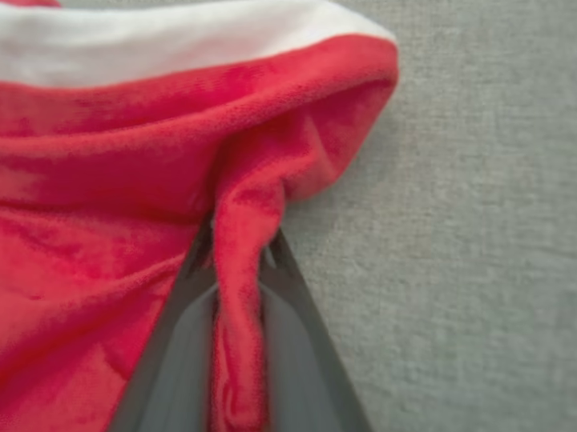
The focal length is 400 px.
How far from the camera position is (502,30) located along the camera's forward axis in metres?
0.129

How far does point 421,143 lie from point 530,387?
0.061 m

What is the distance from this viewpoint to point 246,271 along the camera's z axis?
0.080 meters

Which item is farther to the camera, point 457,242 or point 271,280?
point 457,242

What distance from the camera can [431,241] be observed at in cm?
10.2

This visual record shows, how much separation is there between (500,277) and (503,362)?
0.71 inches

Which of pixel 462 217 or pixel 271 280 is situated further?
pixel 462 217

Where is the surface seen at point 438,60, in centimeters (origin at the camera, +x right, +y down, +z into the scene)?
(4.6, -4.8, 12.7)

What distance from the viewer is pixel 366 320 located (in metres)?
0.096

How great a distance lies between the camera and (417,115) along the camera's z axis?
0.119 m

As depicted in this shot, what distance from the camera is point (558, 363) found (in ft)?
0.289

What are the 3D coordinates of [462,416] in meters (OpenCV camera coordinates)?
(0.034, 0.040, 0.087)

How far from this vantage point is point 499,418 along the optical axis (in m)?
0.085

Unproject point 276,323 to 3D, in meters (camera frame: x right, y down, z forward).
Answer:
(-0.002, 0.019, 0.072)

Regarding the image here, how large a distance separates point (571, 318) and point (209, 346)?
7.5 cm

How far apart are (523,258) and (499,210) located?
0.48 inches

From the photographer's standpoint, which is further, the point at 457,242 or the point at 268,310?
the point at 457,242

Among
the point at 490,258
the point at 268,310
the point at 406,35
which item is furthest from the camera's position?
the point at 406,35

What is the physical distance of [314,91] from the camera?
8.4 centimetres

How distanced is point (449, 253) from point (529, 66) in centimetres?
6.4

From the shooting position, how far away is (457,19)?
5.33 inches

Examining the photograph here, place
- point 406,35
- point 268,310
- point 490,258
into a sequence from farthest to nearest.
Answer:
point 406,35 → point 490,258 → point 268,310
